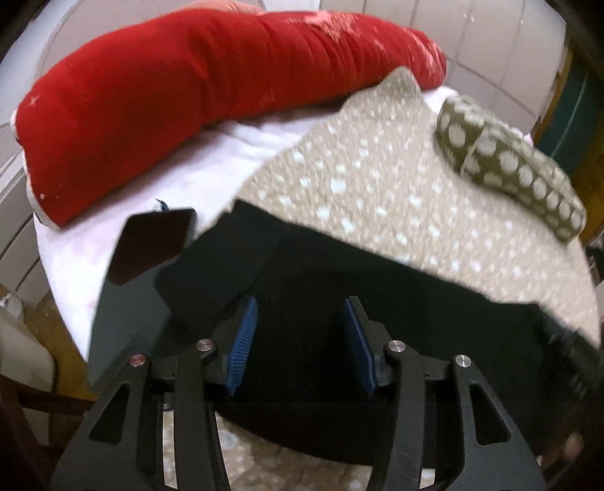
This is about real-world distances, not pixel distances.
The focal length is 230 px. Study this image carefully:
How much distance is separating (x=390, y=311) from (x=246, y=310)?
101 millimetres

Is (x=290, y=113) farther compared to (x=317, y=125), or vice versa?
(x=290, y=113)

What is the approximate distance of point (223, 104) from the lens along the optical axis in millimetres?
227

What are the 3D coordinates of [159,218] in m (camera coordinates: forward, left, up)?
(0.175, 0.120, 0.026)

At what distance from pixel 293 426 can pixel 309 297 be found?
0.09 m

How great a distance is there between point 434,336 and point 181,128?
30.8 cm

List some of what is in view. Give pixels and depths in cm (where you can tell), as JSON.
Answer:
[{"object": "olive spotted cushion", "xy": [510, 162]}, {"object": "black pants", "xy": [434, 315], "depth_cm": 14.8}, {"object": "long red bolster", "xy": [189, 98], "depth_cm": 18.3}, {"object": "beige spotted bedcover", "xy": [378, 181], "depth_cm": 24.5}, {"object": "dark phone", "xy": [151, 242], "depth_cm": 16.0}]

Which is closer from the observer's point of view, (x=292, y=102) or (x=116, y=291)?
(x=116, y=291)

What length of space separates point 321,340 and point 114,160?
0.783 feet

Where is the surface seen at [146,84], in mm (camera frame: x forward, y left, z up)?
(136, 137, 146)

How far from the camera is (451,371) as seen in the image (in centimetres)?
6.2

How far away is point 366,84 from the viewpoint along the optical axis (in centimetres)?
35.1

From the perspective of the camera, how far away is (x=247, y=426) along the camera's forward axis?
0.10m

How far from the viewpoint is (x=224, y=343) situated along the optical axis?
79mm

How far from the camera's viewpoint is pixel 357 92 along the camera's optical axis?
35.5 centimetres

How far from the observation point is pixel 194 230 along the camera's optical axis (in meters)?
0.18

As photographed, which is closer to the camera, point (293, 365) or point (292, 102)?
point (293, 365)

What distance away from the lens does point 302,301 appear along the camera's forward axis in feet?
0.50
